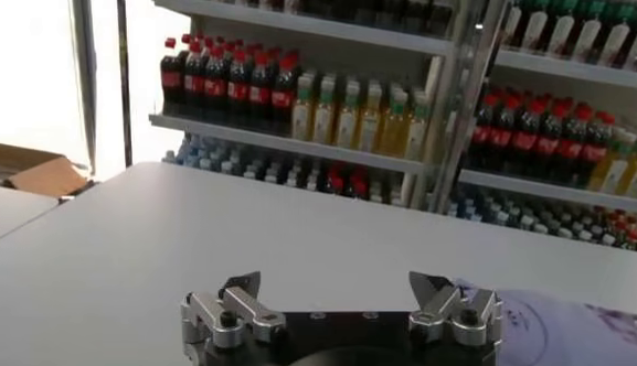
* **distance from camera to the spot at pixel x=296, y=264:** 45.5 cm.
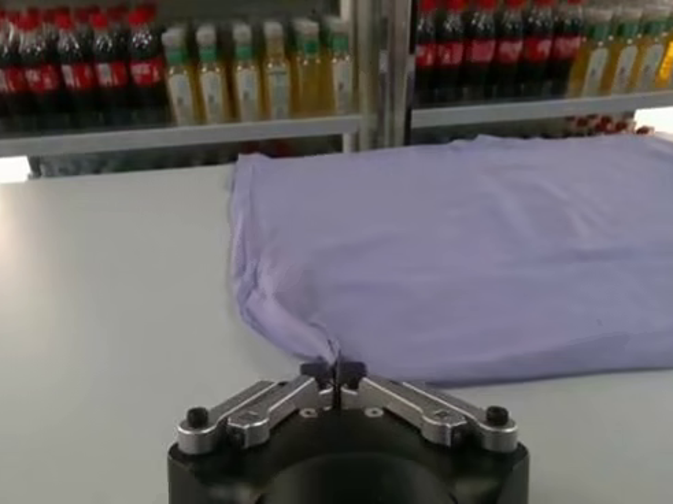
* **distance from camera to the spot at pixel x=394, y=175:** 49.5 cm.
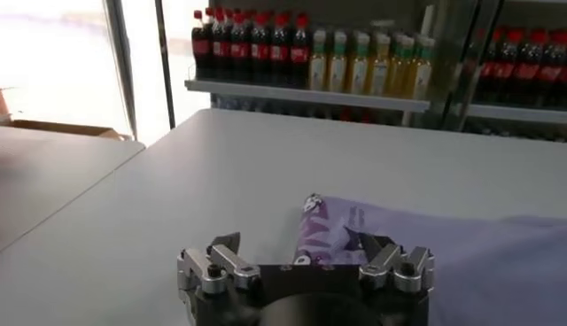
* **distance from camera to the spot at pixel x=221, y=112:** 55.7 cm.
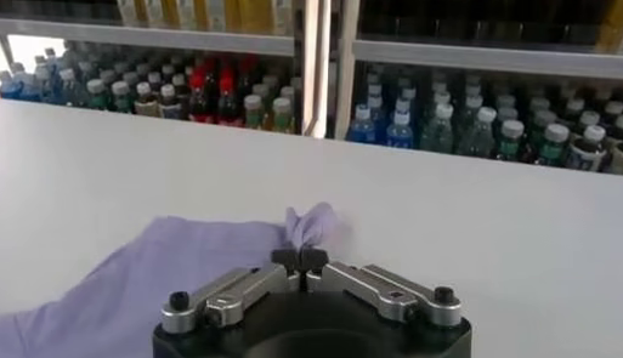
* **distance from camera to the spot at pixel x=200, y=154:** 29.9 cm.
